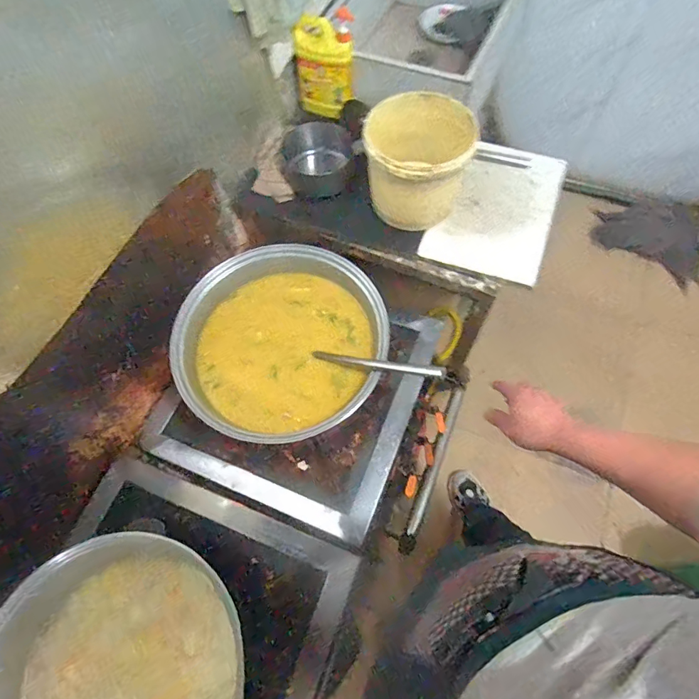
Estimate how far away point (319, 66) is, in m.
1.122
